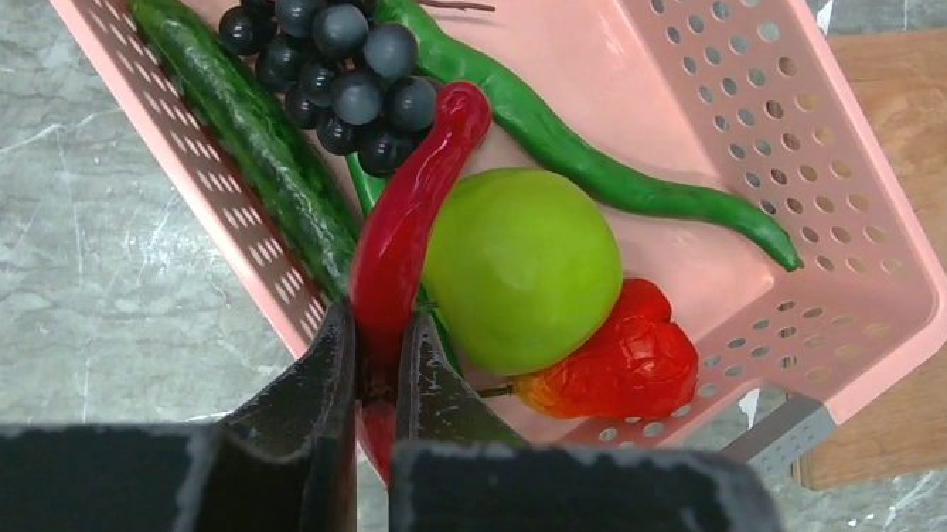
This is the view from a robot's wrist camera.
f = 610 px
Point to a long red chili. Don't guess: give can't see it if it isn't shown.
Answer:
column 425, row 184
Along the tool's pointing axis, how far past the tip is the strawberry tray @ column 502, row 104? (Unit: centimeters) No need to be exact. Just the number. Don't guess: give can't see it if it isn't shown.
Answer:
can't see it
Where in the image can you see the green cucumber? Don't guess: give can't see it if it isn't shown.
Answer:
column 245, row 136
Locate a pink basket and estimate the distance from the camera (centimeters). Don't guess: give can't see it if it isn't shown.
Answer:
column 697, row 36, 25cm
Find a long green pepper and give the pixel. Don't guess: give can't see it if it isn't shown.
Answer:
column 585, row 156
